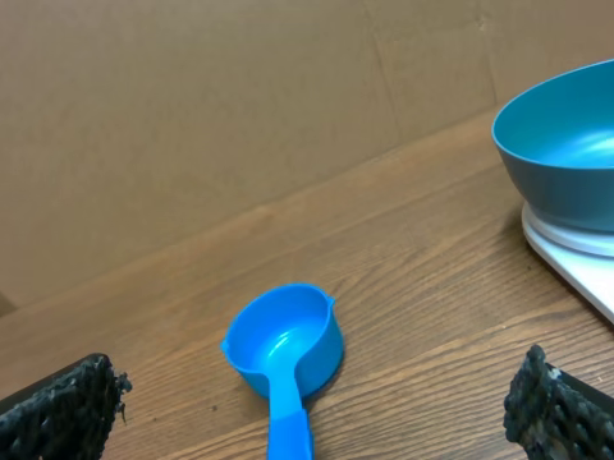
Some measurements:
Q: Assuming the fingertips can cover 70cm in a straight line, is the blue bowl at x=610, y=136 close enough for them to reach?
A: Yes.
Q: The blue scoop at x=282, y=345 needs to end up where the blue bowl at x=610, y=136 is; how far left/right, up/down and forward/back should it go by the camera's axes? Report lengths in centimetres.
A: right 27.2; up 17.4; back 0.6
